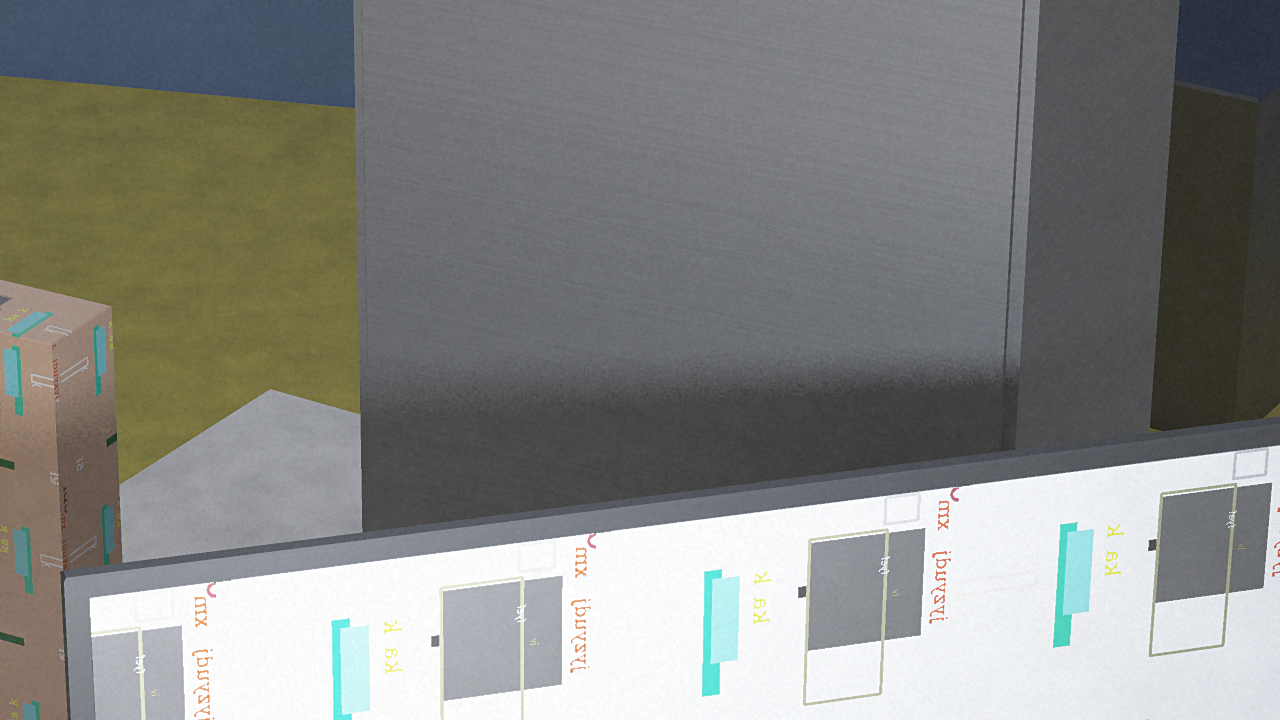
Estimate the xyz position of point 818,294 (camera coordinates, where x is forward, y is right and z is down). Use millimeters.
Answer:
(1997, 82, -30)

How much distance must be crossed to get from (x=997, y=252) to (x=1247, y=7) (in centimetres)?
293.1

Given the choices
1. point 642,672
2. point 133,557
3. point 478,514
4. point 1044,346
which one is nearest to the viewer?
point 642,672

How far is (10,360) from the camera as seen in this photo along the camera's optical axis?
212.2cm

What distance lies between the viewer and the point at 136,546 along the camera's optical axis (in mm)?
2578

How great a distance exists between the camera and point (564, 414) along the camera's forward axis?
6.844ft

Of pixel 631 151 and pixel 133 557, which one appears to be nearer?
pixel 631 151

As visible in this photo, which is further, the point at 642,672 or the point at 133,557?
the point at 133,557

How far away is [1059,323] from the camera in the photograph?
201.0 centimetres

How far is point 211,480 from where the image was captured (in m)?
2.658

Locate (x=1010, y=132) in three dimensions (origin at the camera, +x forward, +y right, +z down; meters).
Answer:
(1.921, 0.164, -0.101)

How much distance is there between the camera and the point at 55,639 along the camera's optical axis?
2179 millimetres

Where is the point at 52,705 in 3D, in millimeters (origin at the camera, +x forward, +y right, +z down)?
(2198, -298, 175)

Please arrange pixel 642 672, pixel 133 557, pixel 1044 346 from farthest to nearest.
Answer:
1. pixel 133 557
2. pixel 1044 346
3. pixel 642 672

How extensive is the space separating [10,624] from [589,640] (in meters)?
0.626

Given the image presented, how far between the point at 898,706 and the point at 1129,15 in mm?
453

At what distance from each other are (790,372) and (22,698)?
458 millimetres

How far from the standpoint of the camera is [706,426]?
6.734 ft

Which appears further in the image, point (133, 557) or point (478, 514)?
point (133, 557)

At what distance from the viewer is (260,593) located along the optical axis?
1.591 meters

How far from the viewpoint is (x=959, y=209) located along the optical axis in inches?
76.66

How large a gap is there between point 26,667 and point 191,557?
637 mm

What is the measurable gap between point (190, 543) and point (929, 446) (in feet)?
2.325
